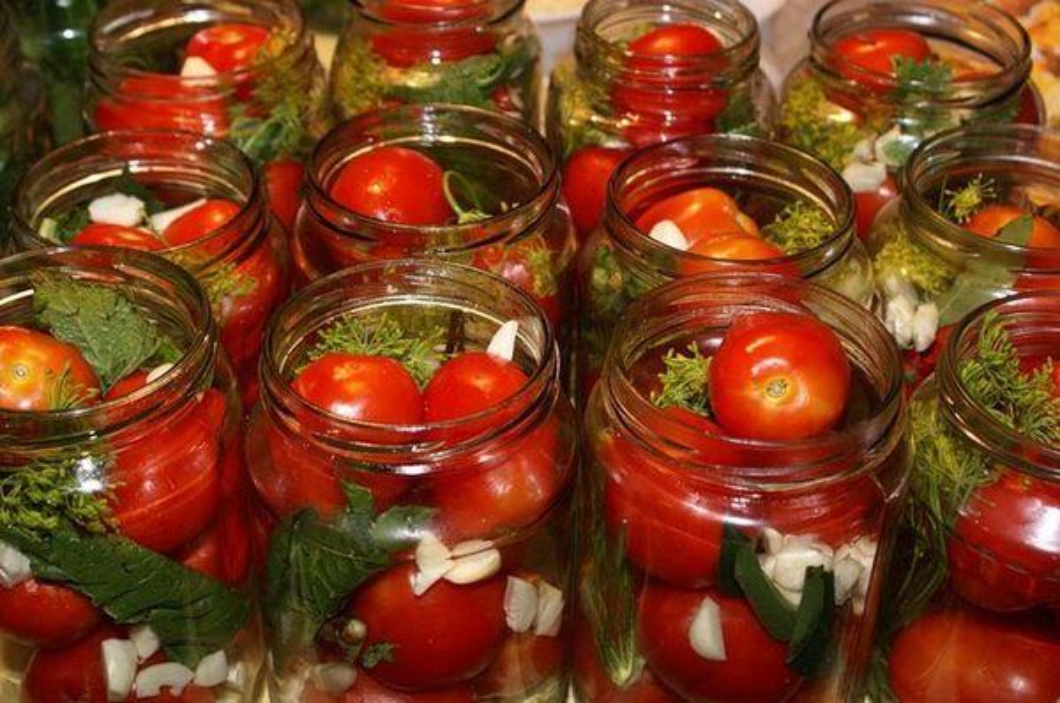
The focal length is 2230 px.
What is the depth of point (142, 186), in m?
0.789
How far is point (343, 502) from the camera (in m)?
0.649
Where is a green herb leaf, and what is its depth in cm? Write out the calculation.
Pixel: (98, 325)
Edge pixels: (34, 285), (166, 359)
Apparent size = √((166 − 34)² + (359 − 285)²) = 151 px
Physical size ≈ 4.7 cm
Distance = focal length × physical size / apparent size = 2230 × 4.7 / 151 = 69.4 cm
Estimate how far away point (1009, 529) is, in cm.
63.9
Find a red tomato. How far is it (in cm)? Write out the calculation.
Pixel: (431, 627)
Edge pixels: (350, 613), (506, 633)
Apparent size = √((506 − 350)² + (633 − 613)²) = 157 px
Physical size ≈ 4.6 cm
Distance = focal length × physical size / apparent size = 2230 × 4.6 / 157 = 65.3 cm
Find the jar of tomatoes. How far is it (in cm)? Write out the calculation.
Pixel: (716, 226)
Edge pixels: (582, 262), (847, 195)
Apparent size = √((847 − 582)² + (262 − 195)²) = 273 px
Physical size ≈ 9.3 cm
Distance = focal length × physical size / apparent size = 2230 × 9.3 / 273 = 76.0 cm
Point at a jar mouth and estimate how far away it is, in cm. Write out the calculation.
Pixel: (707, 325)
Edge pixels: (612, 347), (901, 417)
Apparent size = √((901 − 612)² + (417 − 347)²) = 297 px
Physical size ≈ 8.9 cm
Distance = focal length × physical size / apparent size = 2230 × 8.9 / 297 = 66.8 cm
